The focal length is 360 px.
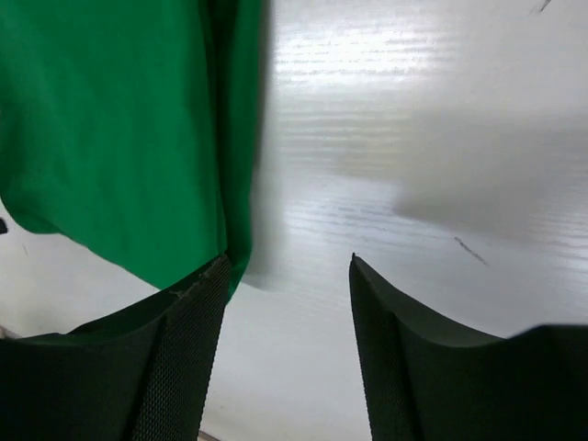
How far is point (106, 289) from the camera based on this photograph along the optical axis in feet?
1.09

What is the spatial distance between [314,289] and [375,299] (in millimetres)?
113

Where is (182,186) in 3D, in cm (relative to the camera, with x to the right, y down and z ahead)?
(-6.3, -1.7, 18.8)

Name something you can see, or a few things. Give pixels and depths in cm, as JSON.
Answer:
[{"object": "green cloth", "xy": [111, 120], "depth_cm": 20.2}]

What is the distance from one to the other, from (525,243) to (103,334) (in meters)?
0.15

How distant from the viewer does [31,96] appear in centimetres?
22.9

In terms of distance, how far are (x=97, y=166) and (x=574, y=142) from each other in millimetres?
243

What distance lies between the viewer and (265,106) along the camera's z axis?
0.18 metres

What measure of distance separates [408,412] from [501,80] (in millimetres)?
118

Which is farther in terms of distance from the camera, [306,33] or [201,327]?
[306,33]

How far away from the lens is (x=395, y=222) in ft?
0.56

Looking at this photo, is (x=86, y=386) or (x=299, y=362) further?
(x=299, y=362)

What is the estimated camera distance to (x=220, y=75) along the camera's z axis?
6.66 inches

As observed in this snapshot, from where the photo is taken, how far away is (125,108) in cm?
19.3

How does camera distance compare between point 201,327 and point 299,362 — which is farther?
point 299,362

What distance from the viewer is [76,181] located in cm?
23.8

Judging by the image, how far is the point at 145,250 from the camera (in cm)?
23.0

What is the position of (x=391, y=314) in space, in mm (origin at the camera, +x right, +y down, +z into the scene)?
(22, 24, 87)
